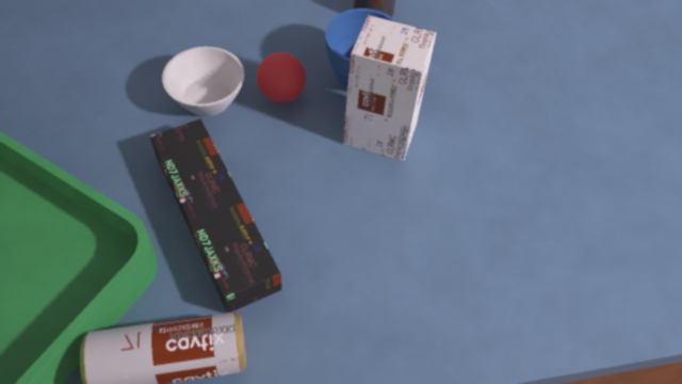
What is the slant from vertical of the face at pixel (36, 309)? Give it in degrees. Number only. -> 90
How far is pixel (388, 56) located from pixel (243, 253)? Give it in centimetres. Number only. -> 23
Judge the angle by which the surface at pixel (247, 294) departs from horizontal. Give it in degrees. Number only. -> 89
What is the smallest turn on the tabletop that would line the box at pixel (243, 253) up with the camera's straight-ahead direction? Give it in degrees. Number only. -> 31
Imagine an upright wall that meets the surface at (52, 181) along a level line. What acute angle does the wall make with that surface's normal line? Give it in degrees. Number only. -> 89
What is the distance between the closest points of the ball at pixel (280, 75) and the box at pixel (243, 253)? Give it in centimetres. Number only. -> 8
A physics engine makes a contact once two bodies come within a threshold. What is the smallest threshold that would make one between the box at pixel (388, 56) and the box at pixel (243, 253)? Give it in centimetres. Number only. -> 14
